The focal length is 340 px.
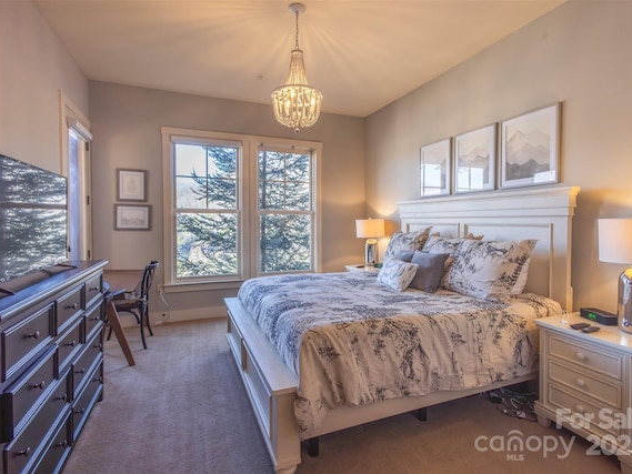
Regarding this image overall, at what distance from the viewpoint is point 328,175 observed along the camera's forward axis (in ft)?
16.6

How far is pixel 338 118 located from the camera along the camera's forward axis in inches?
199

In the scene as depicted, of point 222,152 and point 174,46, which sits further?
point 222,152

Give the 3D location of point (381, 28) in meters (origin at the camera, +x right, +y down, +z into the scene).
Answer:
(0.55, -1.75, 2.85)

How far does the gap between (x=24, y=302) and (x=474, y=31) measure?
140 inches

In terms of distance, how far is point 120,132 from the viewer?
3.98 meters

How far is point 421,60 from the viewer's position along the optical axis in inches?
134

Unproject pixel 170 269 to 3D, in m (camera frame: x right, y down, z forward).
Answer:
(-1.82, 0.40, 4.23)

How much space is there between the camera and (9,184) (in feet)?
4.73

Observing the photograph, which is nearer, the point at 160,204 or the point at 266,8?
the point at 266,8

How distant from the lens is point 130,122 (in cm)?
402

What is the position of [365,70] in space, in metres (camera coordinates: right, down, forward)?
(0.53, -1.79, 3.64)

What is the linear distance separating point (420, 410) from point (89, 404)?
2.11 m

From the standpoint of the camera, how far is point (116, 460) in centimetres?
181

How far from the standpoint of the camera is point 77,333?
6.23ft

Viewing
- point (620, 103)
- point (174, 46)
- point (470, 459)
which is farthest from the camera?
point (174, 46)

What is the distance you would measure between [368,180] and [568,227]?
3049 mm

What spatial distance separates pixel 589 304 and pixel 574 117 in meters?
1.36

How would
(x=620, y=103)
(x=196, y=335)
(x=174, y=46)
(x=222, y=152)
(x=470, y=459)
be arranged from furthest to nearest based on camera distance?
(x=222, y=152), (x=196, y=335), (x=174, y=46), (x=620, y=103), (x=470, y=459)

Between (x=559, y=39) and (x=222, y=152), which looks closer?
(x=559, y=39)

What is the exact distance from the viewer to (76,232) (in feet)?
11.6

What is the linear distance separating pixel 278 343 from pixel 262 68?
2895mm

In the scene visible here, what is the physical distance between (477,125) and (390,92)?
1.36m
